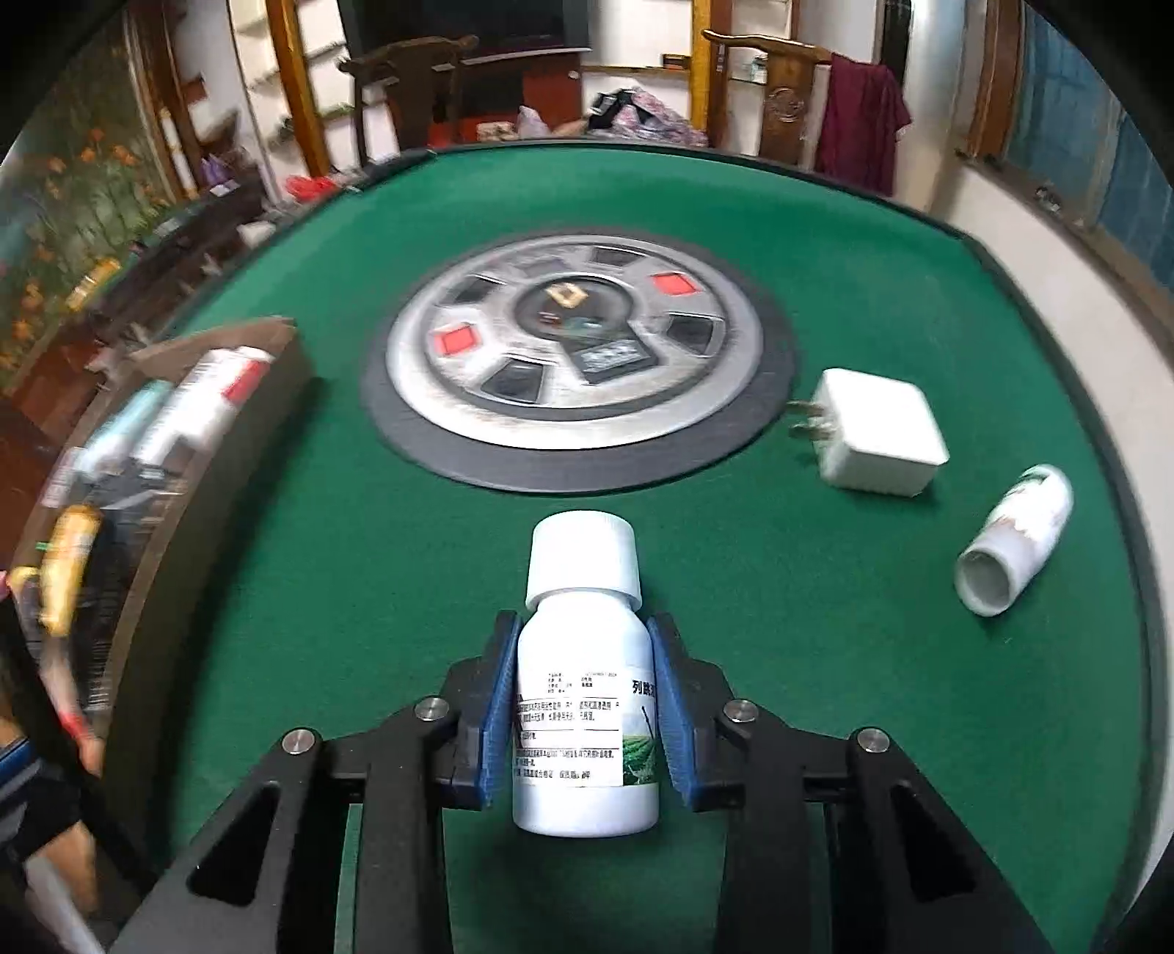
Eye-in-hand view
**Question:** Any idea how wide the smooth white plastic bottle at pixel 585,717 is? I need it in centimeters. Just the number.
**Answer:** 3.1

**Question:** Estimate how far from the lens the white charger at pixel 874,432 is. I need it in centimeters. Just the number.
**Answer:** 14.0

